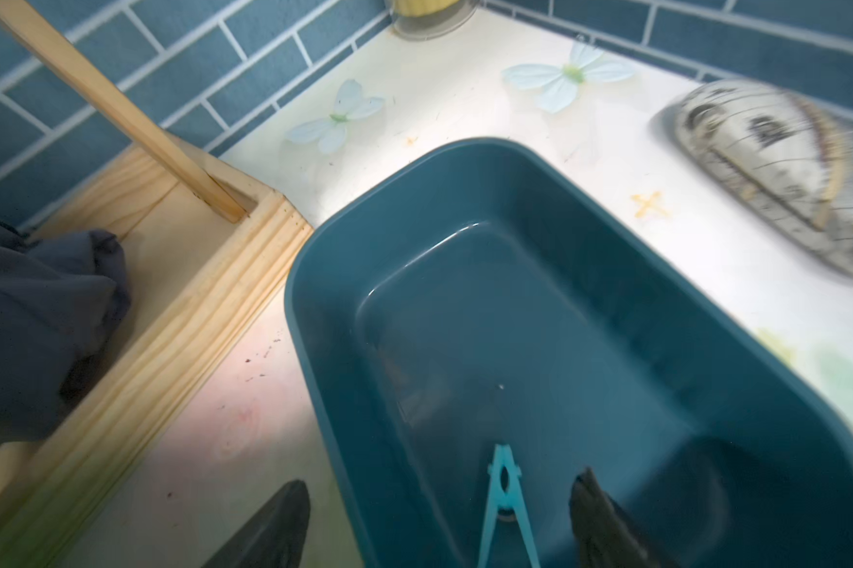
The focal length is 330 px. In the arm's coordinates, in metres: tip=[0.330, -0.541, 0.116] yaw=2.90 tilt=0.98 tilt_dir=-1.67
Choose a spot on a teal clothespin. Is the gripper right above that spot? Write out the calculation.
Teal clothespin: at (507, 500)
Where the gripper would land: (472, 484)
Error right in the image ≈ 0.018 m
Error up in the image ≈ -0.007 m
Image right, in the arm's axes = (cos(yaw), sin(yaw)) = (cos(2.90), sin(2.90)) = (-0.971, 0.239)
Image up, in the arm's axes = (-sin(yaw), cos(yaw)) = (-0.239, -0.971)
Move = error right × image right + error up × image up = 0.018 × (-0.971, 0.239) + (-0.007) × (-0.239, -0.971) = (-0.016, 0.011) m
Target = tip + move = (0.330, -0.541) + (-0.016, 0.011) = (0.314, -0.530) m
Distance to move = √((-0.016)² + 0.011²) = 0.019 m
Lined up (within 0.02 m)? 0.019 < 0.02, so yes
